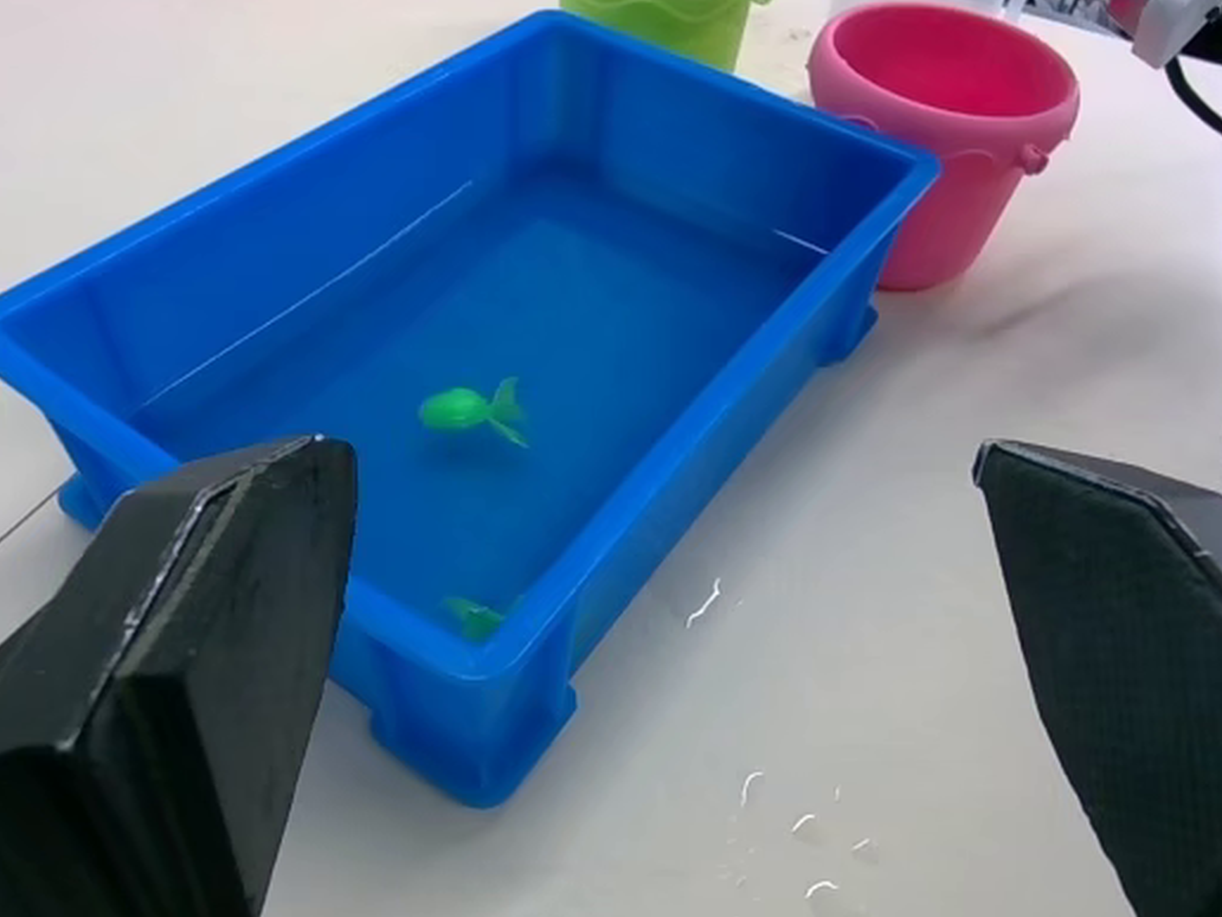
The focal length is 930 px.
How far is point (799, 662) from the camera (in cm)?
25.0
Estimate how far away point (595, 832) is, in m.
0.212
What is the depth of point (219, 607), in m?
0.061
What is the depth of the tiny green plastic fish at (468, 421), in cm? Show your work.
Physical span: about 2.7 cm
Endpoints: (436, 428), (520, 411)
Span in pixels = sqrt((520 - 436)^2 + (428 - 411)^2) = 86 px
Distance from the camera = focal length * physical span / span in pixels = 930 * 2.7 / 86 = 29.2 cm
